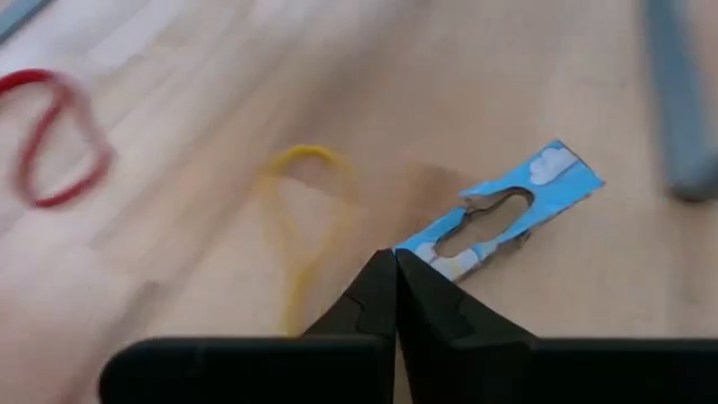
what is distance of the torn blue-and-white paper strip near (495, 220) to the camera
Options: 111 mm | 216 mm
111 mm
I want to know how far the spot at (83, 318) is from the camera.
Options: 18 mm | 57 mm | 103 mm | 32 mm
103 mm
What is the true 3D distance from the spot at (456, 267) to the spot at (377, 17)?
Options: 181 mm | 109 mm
109 mm
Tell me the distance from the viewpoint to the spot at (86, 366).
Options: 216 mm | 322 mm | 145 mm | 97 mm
97 mm
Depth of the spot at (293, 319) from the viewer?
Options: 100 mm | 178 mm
100 mm
